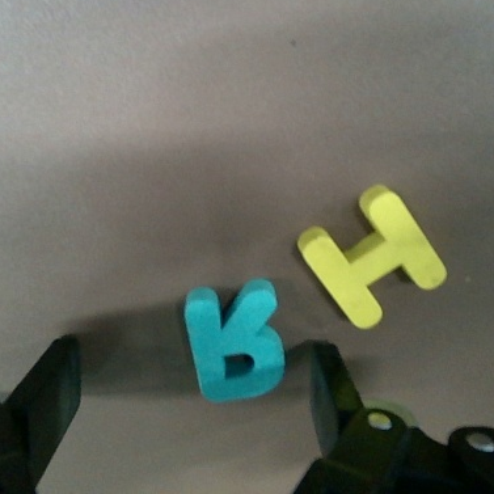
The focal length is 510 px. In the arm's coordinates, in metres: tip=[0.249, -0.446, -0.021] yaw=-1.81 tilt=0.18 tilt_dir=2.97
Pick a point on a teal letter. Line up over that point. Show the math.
Teal letter: at (239, 353)
Going straight down, the gripper lands at: (195, 377)
Error right in the image ≈ 0.013 m
Error up in the image ≈ 0.021 m
Image right, in the arm's axes = (cos(yaw), sin(yaw)) = (cos(-1.81), sin(-1.81)) = (-0.237, -0.972)
Image up, in the arm's axes = (-sin(yaw), cos(yaw)) = (0.972, -0.237)
Move = error right × image right + error up × image up = 0.013 × (-0.237, -0.972) + 0.021 × (0.972, -0.237) = (0.017, -0.018) m
Target = tip + move = (0.249, -0.446) + (0.017, -0.018) = (0.266, -0.464) m
Distance to move = √(0.017² + (-0.018)²) = 0.025 m
Lined up to begin with (within 0.02 m)? 0.025 ≥ 0.02, so no
